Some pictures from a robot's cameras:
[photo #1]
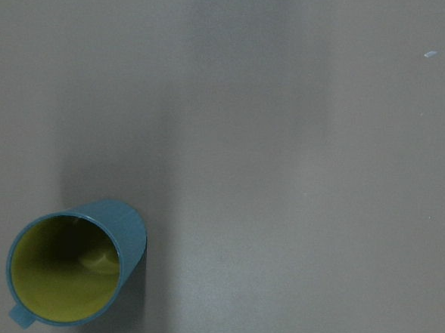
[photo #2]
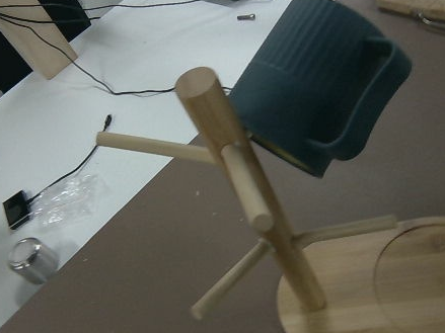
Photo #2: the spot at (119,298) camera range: 0.537 meters.
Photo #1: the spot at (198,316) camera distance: 0.351 meters.
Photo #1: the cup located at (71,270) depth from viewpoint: 0.327 meters.
